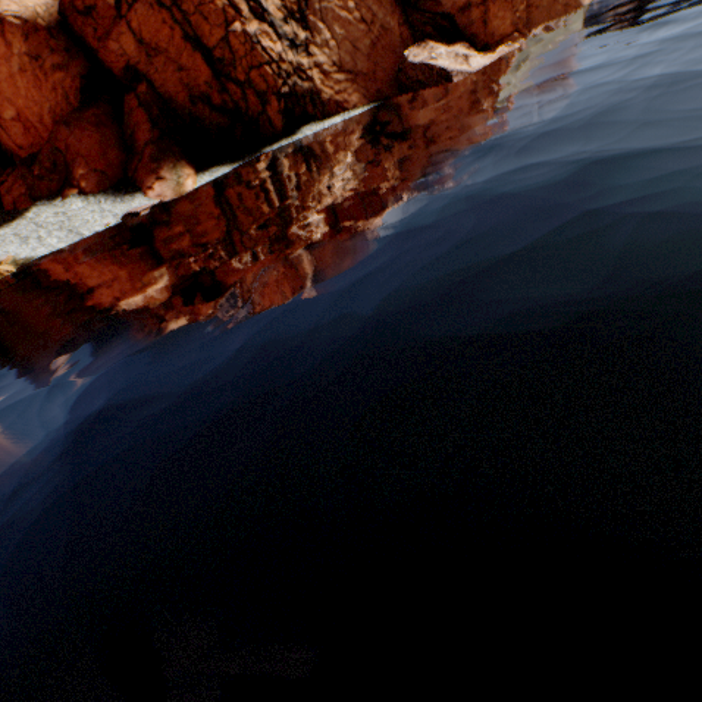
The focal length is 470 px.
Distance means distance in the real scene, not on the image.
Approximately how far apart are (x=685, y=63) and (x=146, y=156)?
35896 mm

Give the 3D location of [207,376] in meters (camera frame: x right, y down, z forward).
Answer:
(-3.86, 0.76, 13.20)

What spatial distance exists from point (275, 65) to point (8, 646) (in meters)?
41.5

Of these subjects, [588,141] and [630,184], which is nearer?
[630,184]

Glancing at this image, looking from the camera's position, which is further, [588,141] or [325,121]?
[325,121]

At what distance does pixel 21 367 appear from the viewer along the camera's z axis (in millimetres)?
18769

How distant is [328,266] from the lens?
16671mm

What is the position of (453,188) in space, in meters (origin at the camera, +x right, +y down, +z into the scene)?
(4.04, -6.24, 18.74)

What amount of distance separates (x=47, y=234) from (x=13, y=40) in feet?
50.1

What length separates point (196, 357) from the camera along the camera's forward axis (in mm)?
14413

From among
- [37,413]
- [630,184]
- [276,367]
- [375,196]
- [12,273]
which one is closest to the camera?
[276,367]

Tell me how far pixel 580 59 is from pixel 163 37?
30.2m

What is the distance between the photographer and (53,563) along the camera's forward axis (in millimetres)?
9246

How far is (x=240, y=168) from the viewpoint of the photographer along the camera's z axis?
37989 millimetres

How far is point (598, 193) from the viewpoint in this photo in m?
14.2

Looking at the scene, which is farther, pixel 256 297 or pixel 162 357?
pixel 256 297

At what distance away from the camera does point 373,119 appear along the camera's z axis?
3619cm

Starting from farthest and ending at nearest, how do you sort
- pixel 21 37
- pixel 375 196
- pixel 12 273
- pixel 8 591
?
pixel 21 37, pixel 12 273, pixel 375 196, pixel 8 591

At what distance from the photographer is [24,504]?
36.9ft

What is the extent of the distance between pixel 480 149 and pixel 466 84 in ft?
57.4

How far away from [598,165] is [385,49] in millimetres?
32395

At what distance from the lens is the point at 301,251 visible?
61.4 ft

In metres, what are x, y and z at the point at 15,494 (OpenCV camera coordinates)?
(-8.04, 3.50, 11.74)
